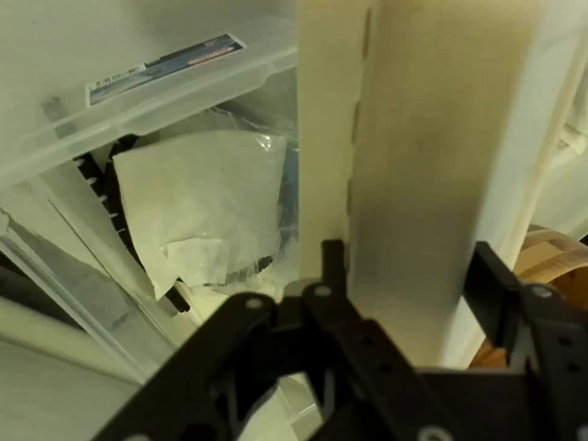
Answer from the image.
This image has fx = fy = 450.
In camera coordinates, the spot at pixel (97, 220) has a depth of 33.1 centimeters.
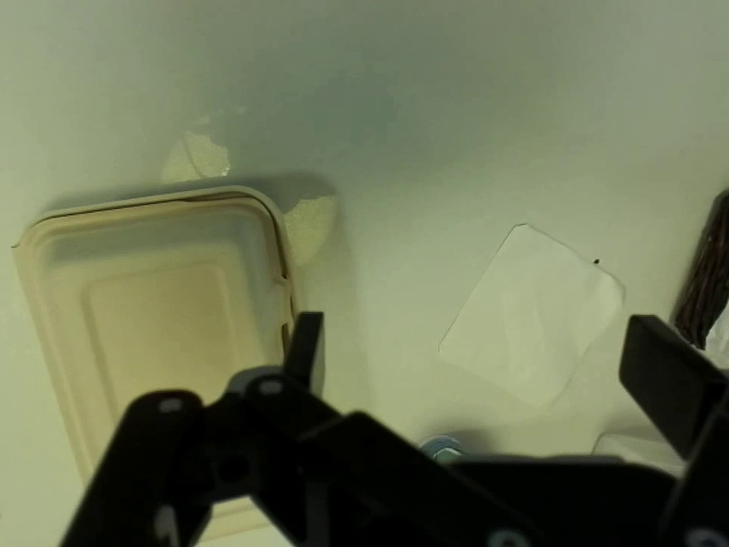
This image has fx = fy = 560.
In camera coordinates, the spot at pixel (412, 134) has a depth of 39.7 centimeters.
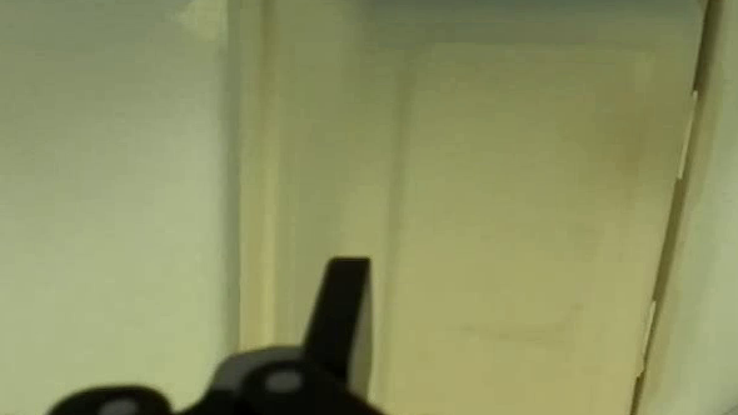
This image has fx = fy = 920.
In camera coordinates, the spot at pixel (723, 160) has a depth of 37.1 centimeters.
